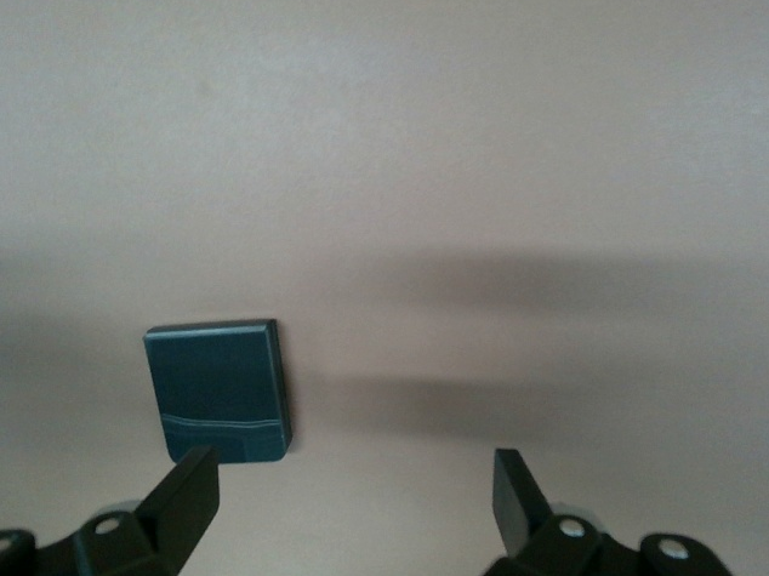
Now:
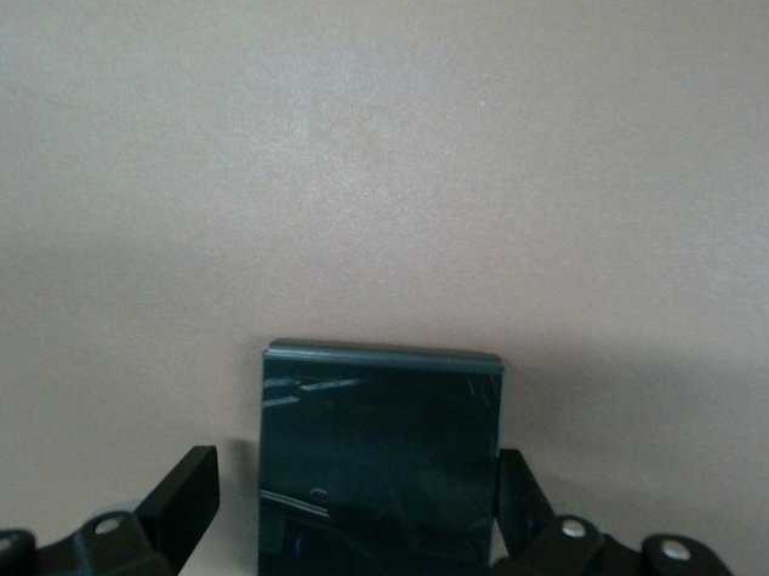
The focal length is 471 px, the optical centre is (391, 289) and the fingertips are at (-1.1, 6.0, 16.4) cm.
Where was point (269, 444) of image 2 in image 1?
[162, 394]
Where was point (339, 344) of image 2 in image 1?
[190, 325]
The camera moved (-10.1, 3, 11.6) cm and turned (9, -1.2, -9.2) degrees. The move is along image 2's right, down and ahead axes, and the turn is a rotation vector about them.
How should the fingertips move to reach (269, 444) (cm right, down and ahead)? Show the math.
Match in image 1: (162, 394)
Lens distortion: small
Without the rotation = (162, 394) rotated by (-9, 1.2, 9.2) degrees = (144, 434)
Parallax in x = 144 - 269 = -125 px
Pixels from centre = 144 - 391 = -247 px
Depth = (focal length · move right - pixels from centre · move ahead) / parallax = (471 · (-10.1) - (-247) · 11.6) / (-125) = (-4757.1 - (-2865.2)) / (-125) = -1891.9 / (-125) = 15.1 cm
Right of the camera = (x - centre x) · depth / focal length = (269 - 391) · 15.1 / 471 = -3.9 cm
Down from the camera = (y - centre y) · depth / focal length = (444 - 289) · 15.1 / 471 = 5.0 cm
From the fingertips = (right, down, depth) - fingertips = (-3.9, 5.0, 15.1) - (-1.1, 6.0, 16.4) = (-2.8, -1.0, -1.3) cm
Between the fingers? maybe
